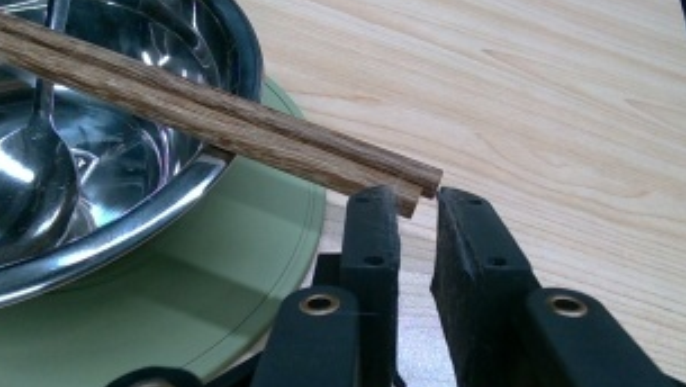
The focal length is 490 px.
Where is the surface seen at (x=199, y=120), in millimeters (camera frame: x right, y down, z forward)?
(-28, -14, 100)

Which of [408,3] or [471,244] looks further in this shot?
[408,3]

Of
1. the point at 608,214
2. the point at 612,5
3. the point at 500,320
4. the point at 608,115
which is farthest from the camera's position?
the point at 612,5

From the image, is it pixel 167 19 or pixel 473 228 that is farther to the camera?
pixel 167 19

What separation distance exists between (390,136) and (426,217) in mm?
40

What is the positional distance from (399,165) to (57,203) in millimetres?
99

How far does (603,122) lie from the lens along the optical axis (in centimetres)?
22.3

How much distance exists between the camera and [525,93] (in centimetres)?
22.8

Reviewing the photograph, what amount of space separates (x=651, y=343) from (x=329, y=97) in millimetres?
150

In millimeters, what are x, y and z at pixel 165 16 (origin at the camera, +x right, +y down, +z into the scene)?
(-56, -56, 161)

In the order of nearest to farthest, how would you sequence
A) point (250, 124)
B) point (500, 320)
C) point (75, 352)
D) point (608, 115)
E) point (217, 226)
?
1. point (500, 320)
2. point (250, 124)
3. point (75, 352)
4. point (217, 226)
5. point (608, 115)

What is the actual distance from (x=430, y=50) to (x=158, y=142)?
0.137m

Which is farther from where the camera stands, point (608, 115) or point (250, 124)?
point (608, 115)

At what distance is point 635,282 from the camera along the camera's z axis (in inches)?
6.66

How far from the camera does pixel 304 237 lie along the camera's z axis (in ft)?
0.517

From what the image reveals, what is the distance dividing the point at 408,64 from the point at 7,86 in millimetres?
154

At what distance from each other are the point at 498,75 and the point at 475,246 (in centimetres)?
17.5

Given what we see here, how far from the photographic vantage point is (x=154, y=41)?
0.165 metres

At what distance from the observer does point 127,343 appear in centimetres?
13.1

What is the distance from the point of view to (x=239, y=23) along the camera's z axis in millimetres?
145

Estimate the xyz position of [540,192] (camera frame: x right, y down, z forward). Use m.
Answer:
(0.079, 0.000, 0.190)

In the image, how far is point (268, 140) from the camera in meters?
0.099

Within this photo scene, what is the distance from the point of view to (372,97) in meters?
0.211
